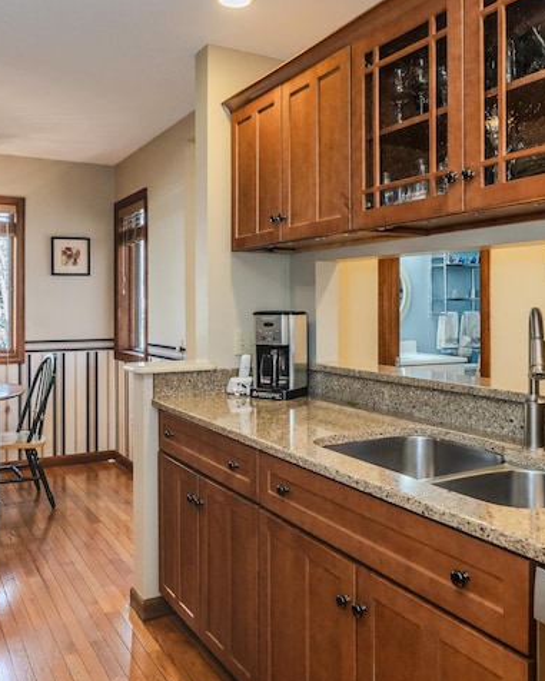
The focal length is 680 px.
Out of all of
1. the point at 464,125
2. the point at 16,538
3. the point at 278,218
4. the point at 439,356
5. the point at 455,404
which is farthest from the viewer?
the point at 439,356

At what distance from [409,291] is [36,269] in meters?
3.00

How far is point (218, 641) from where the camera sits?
2.32 metres

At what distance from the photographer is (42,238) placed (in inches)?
219

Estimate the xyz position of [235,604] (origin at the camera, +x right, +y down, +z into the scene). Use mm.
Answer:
(-124, 871, 2198)

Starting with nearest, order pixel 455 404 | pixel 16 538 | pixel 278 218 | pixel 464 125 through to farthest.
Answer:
pixel 464 125 < pixel 455 404 < pixel 278 218 < pixel 16 538

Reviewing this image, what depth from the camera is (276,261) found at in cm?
334

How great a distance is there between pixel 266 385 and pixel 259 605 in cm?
113

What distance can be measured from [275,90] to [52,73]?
4.79 ft

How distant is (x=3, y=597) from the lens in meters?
3.01

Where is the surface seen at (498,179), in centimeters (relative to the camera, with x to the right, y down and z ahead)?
(59, -42, 186)

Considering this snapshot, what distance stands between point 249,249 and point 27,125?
2.36 metres

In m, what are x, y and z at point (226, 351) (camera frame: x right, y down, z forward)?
(-0.22, 0.05, 3.20)

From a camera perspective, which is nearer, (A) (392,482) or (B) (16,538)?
(A) (392,482)

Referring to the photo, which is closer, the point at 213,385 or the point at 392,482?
the point at 392,482

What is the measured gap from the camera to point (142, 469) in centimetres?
287

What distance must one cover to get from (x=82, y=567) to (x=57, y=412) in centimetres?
244

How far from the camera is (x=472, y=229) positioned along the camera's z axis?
2.38 m

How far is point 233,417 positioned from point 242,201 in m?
1.11

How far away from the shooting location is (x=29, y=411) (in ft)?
16.6

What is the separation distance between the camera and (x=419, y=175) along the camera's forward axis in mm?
2125

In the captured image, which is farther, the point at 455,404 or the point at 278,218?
the point at 278,218

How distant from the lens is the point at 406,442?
2.24m
